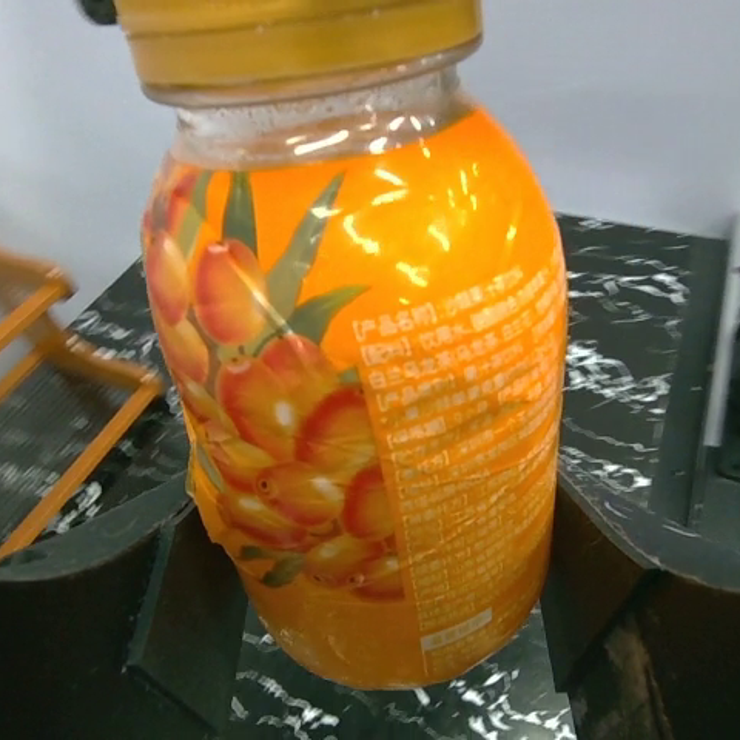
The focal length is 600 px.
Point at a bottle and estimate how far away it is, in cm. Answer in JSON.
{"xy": [355, 273], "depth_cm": 6.8}
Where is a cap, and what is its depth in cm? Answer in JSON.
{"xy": [187, 42], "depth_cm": 6.4}
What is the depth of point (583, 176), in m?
0.822
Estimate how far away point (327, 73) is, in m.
0.065
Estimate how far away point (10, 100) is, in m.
0.625
